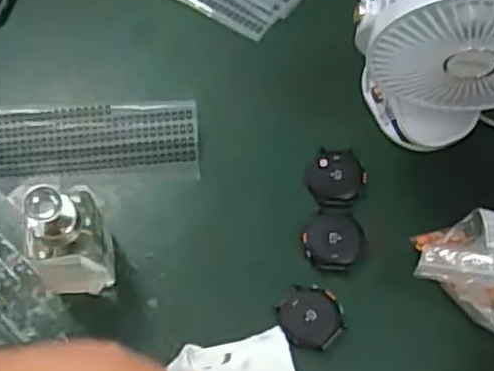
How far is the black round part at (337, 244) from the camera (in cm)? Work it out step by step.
Endpoints: (300, 240), (365, 240)
Physical size ≈ 5.4 cm
Size in the image = 365 - 300 = 65 px
Focal length ≈ 700 px
Distance = focal length × physical size / size in the image = 700 × 5.4 / 65 = 58.2 cm
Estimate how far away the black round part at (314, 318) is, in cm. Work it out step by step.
Endpoints: (276, 318), (344, 318)
Physical size ≈ 5.4 cm
Size in the image = 344 - 276 = 68 px
Distance = focal length × physical size / size in the image = 700 × 5.4 / 68 = 55.6 cm
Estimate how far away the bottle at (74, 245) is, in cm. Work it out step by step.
Endpoints: (75, 187), (74, 294)
Physical size ≈ 8.2 cm
Size in the image = √((75 - 74)² + (294 - 187)²) = 107 px
Distance = focal length × physical size / size in the image = 700 × 8.2 / 107 = 53.6 cm
